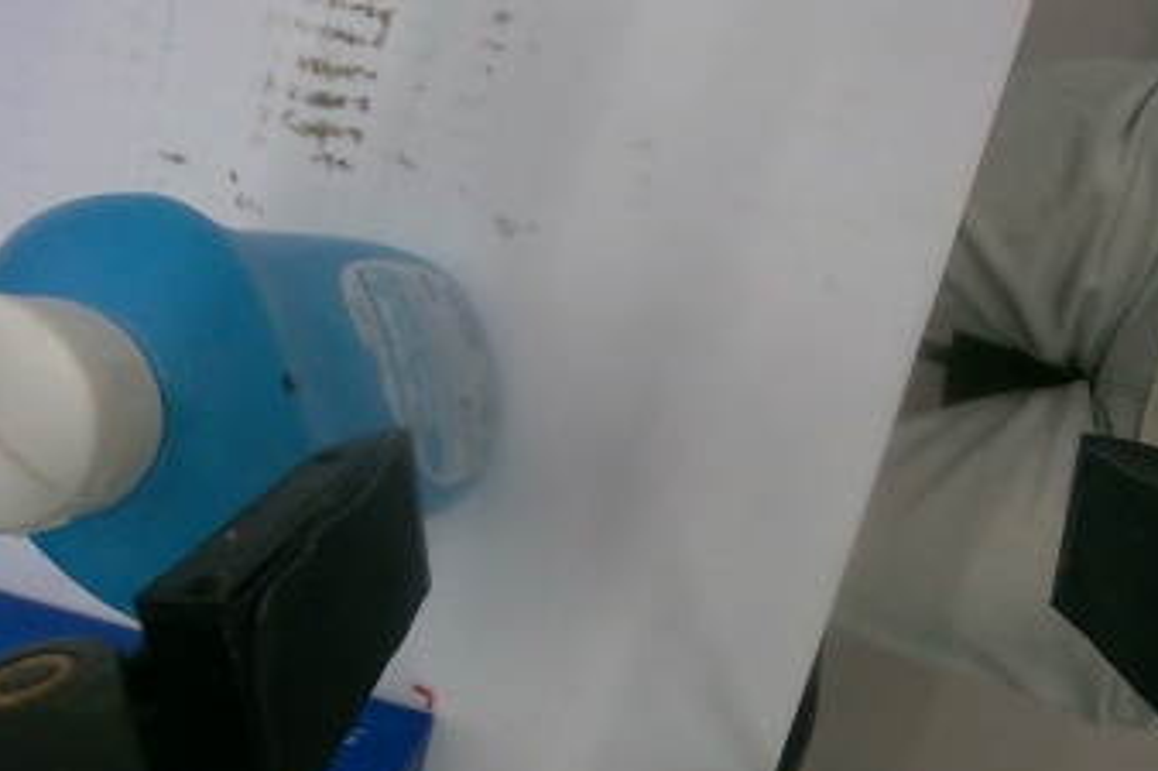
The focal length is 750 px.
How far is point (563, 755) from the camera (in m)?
0.30
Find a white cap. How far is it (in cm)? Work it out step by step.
Position in the image: (32, 412)
Edge pixels: (51, 299), (51, 525)
Size in pixels = 525 − 299 = 226 px
Real size ≈ 3.1 cm
Distance = focal length × real size / size in pixels = 750 × 3.1 / 226 = 10.3 cm
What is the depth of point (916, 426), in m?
0.44
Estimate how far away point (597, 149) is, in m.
0.27
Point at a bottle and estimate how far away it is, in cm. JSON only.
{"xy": [282, 344], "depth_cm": 13.3}
